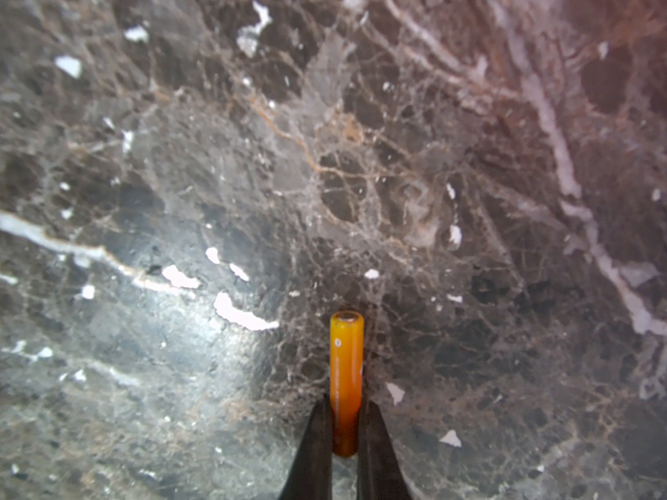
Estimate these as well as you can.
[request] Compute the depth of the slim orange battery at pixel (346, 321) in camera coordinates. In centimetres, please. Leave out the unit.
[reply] 8.4
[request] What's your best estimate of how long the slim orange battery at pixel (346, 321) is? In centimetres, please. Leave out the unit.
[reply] 4.4
